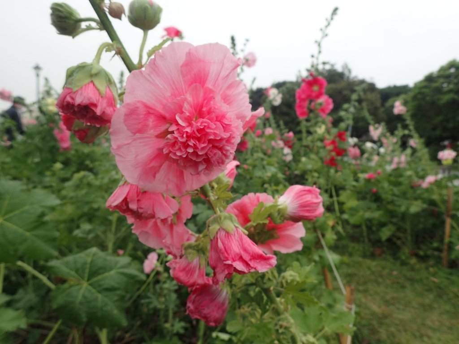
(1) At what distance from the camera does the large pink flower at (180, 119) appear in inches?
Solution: About 9.8 in.
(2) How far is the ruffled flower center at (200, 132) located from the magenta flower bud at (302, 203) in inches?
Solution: About 4.7 in.
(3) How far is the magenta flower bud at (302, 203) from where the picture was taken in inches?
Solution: About 12.8 in.
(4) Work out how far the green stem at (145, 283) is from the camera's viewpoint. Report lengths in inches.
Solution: About 25.7 in.
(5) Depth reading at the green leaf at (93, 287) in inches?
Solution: About 19.7 in.
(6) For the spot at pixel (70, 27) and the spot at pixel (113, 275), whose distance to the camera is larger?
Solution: The spot at pixel (113, 275).
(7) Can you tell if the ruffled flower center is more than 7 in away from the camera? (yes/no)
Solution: Yes.
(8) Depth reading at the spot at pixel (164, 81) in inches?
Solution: About 9.9 in.
